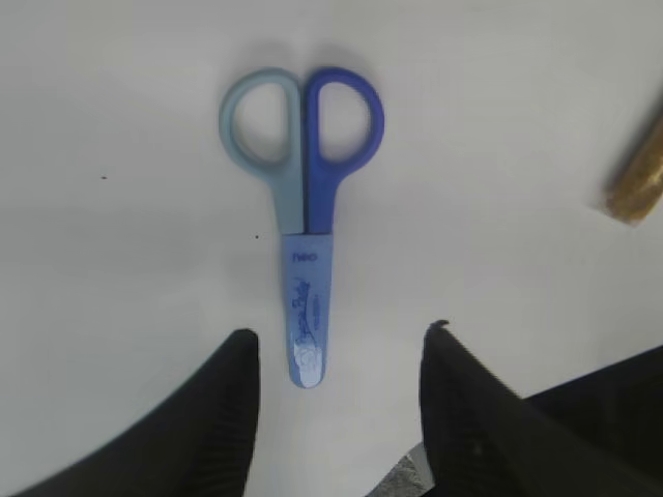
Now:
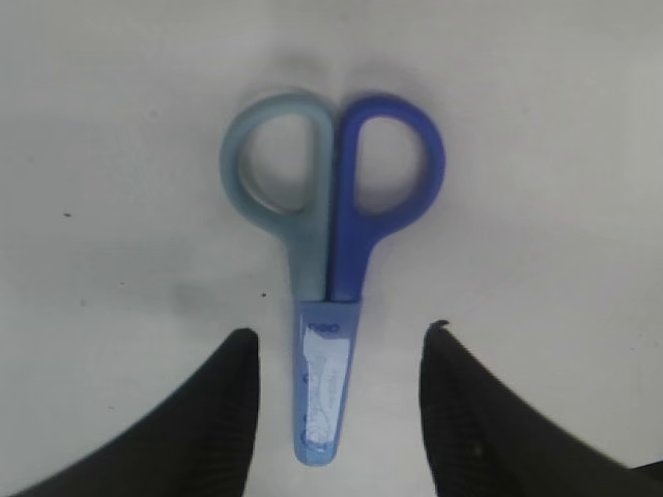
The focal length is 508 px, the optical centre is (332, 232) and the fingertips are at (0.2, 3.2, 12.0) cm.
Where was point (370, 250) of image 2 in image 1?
[335, 189]
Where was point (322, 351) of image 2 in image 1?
[305, 277]
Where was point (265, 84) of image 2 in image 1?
[246, 65]
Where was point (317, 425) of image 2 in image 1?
[307, 346]
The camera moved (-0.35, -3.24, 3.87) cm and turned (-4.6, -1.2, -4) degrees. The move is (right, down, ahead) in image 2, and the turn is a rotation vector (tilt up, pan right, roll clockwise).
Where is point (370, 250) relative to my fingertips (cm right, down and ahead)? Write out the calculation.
Match in image 1: (335, 189)
Lens distortion: small
With the camera's turn undone = (335, 189) rotated by (4.6, 1.2, 4) degrees = (350, 148)
Disparity in y = 148 - 250 = -102 px
Pixels from centre = 148 - 232 = -84 px
Depth = (focal length · move down - pixels from centre · move ahead) / disparity = (508 · (-3.24) - (-84) · 3.87) / (-102) = (-1645.92 - (-325.08)) / (-102) = -1320.84 / (-102) = 12.9 cm
Right of the camera = (x - centre x) · depth / focal length = (370 - 332) · 12.9 / 508 = 1.0 cm
Down from the camera = (y - centre y) · depth / focal length = (250 - 232) · 12.9 / 508 = 0.5 cm
Offset = (right, down, depth) - fingertips = (1.0, 0.5, 12.9) - (0.2, 3.2, 12.0) = (0.8, -2.7, 0.9) cm
Would closing now pinch that exact spot? no
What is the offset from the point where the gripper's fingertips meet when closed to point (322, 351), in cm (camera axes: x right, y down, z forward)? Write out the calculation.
Match in image 1: (305, 277)
Lens distortion: small
With the camera's turn undone = (305, 277) rotated by (4.6, 1.2, 4) degrees = (314, 234)
Disparity in y = 234 - 351 = -117 px
Pixels from centre = 234 - 232 = 2 px
Depth = (focal length · move down - pixels from centre · move ahead) / disparity = (508 · (-3.24) - 2 · 3.87) / (-117) = (-1645.92 - 7.74) / (-117) = -1653.66 / (-117) = 14.1 cm
Right of the camera = (x - centre x) · depth / focal length = (322 - 332) · 14.1 / 508 = -0.3 cm
Down from the camera = (y - centre y) · depth / focal length = (351 - 232) · 14.1 / 508 = 3.3 cm
Offset = (right, down, depth) - fingertips = (-0.3, 3.3, 14.1) - (0.2, 3.2, 12.0) = (-0.5, 0.1, 2.1) cm
Would closing now pinch that exact spot? no
